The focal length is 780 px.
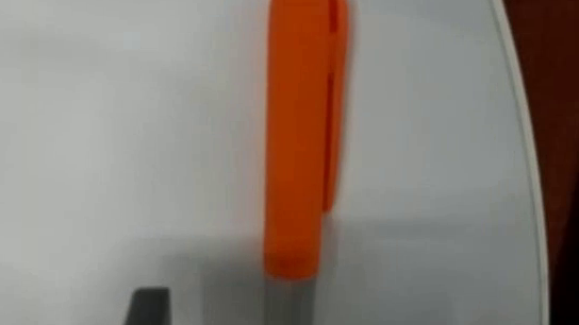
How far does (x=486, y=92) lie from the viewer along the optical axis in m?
0.174

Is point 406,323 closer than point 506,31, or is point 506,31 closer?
point 506,31

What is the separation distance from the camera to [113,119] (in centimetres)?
16.6

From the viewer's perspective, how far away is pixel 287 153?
16.3 centimetres

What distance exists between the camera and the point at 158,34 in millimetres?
162

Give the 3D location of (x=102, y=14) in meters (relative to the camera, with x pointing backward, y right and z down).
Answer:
(-0.159, -0.038, -0.030)

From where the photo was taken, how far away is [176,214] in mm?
175

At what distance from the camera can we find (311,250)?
17.1 cm

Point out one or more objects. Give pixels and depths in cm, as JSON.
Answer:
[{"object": "marker", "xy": [294, 210], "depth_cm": 16.7}]

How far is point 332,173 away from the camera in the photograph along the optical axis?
171 mm

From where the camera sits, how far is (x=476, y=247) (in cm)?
18.6

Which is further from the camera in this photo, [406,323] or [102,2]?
[406,323]

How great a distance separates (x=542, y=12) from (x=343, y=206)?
2.809ft

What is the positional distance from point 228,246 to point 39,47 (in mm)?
60

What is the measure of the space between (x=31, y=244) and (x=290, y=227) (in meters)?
0.059

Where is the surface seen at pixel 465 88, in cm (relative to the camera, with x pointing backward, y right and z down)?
(-17.3, 3.7, -1.6)

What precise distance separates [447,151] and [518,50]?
0.847 meters
